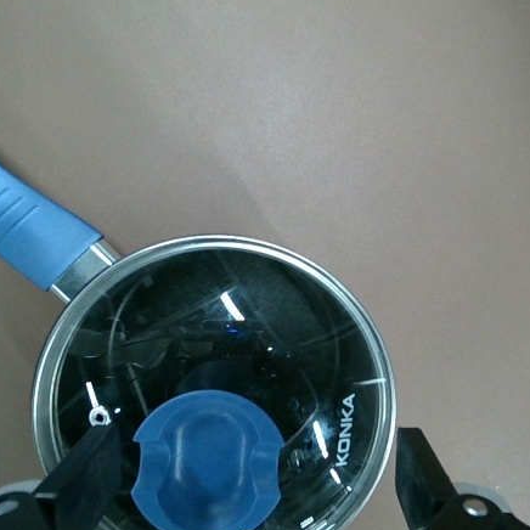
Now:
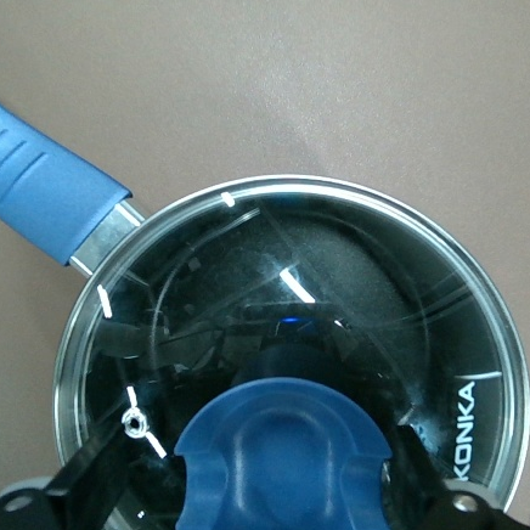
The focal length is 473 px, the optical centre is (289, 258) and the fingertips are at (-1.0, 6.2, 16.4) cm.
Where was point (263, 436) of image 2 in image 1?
[197, 429]
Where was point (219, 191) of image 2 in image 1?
[175, 241]
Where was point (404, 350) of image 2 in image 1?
[310, 364]
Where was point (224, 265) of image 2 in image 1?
[176, 285]
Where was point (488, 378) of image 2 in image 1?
[371, 384]
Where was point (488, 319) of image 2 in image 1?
[369, 346]
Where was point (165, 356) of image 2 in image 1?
[123, 357]
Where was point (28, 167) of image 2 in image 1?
[23, 216]
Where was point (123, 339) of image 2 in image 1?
[84, 341]
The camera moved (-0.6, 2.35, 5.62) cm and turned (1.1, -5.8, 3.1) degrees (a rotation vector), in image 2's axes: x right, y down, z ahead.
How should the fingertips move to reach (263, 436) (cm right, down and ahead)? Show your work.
Match in image 1: (197, 429)
Lens distortion: small
Without the rotation = (197, 429) rotated by (-1.1, 5.8, -3.1) degrees = (255, 440)
Disparity in x = 255 - 263 = -8 px, too small to triangulate
Depth: about 13.1 cm
Right of the camera = (x - centre x) * depth / focal length = (263 - 289) * 13.1 / 473 = -0.7 cm
Down from the camera = (y - centre y) * depth / focal length = (436 - 258) * 13.1 / 473 = 4.9 cm
From the fingertips = (right, down, depth) - fingertips = (-0.7, 4.9, 13.1) - (-1.0, 6.2, 16.4) = (0.3, -1.3, -3.3) cm
Would closing now pinch that exact spot? maybe
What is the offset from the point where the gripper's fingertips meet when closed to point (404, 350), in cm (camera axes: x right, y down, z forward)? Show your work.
Match in image 1: (310, 364)
Lens distortion: small
Without the rotation = (310, 364) rotated by (-1.1, 5.8, -3.1) degrees = (365, 372)
Disparity in x = 365 - 404 = -39 px
Pixels from centre = 365 - 289 = 76 px
Depth = (focal length * move right - pixels from centre * move ahead) / disparity = (473 * (-0.6) - 76 * 5.62) / (-39) = (-283.8 - 427.12) / (-39) = -710.92 / (-39) = 18.2 cm
Right of the camera = (x - centre x) * depth / focal length = (404 - 289) * 18.2 / 473 = 4.4 cm
Down from the camera = (y - centre y) * depth / focal length = (350 - 258) * 18.2 / 473 = 3.5 cm
From the fingertips = (right, down, depth) - fingertips = (4.4, 3.5, 18.2) - (-1.0, 6.2, 16.4) = (5.4, -2.7, 1.8) cm
Would closing now pinch that exact spot? no
